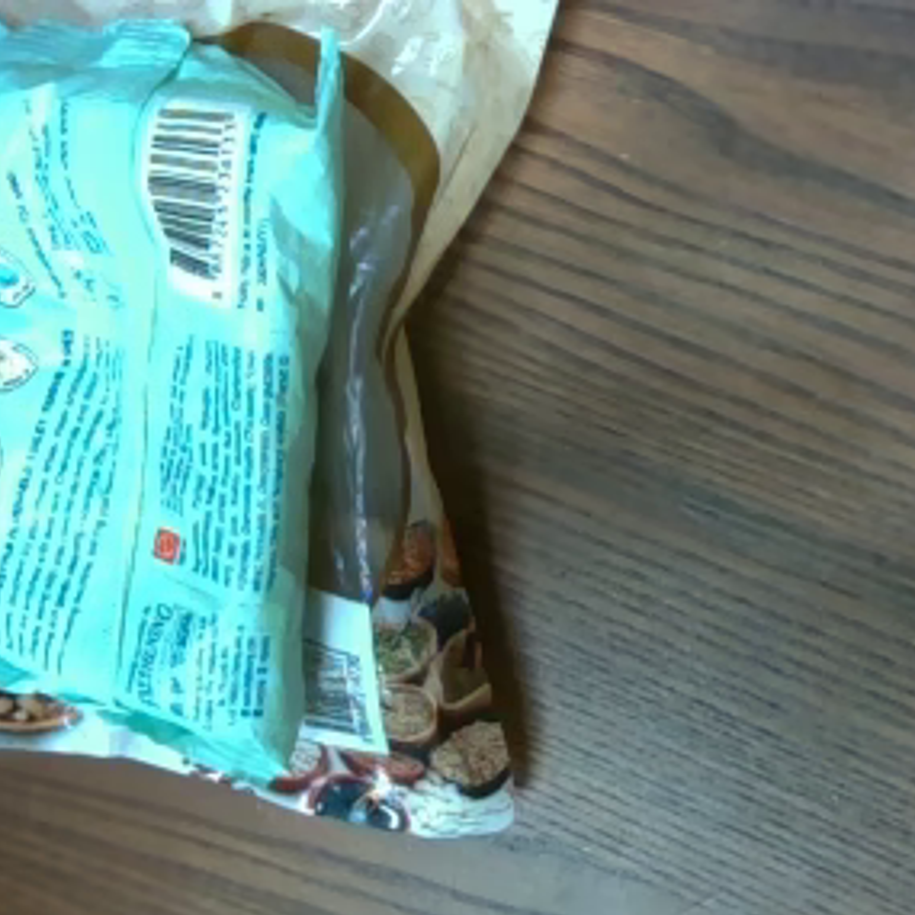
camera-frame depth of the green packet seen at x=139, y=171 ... 6.1 inches
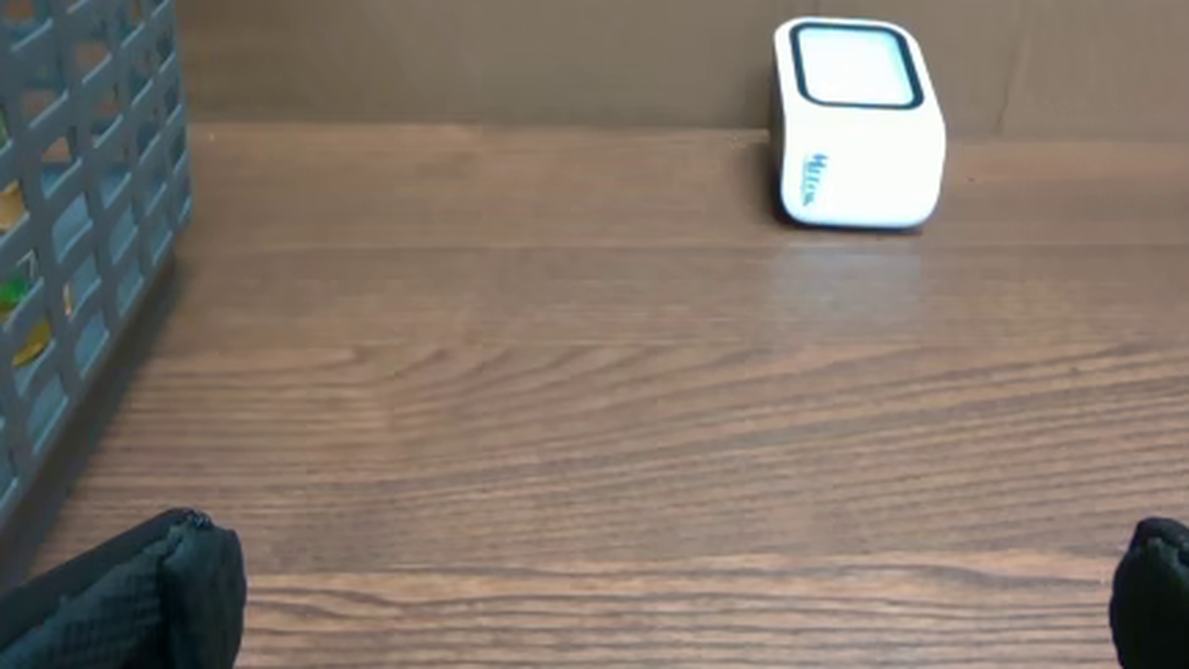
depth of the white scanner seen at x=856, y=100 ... 19.7 inches
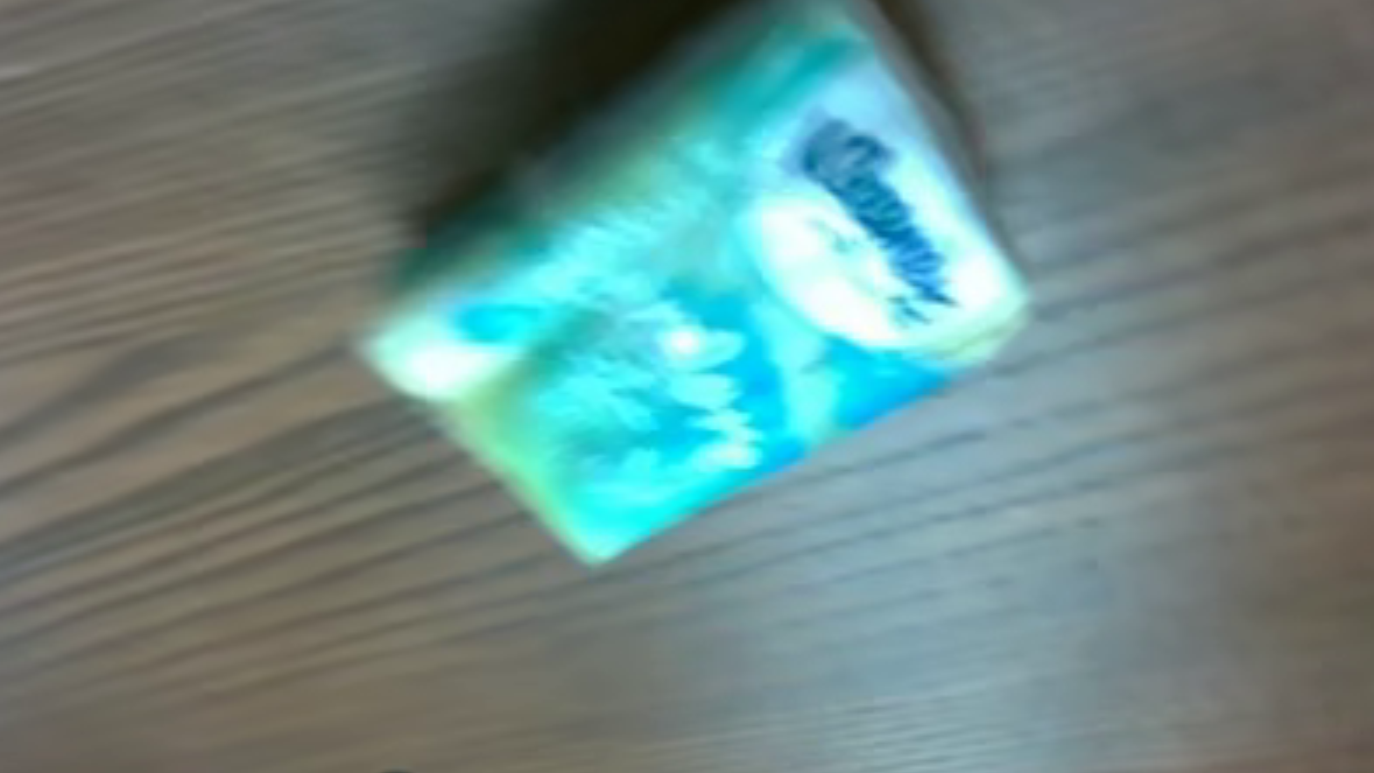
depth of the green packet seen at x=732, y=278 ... 5.3 inches
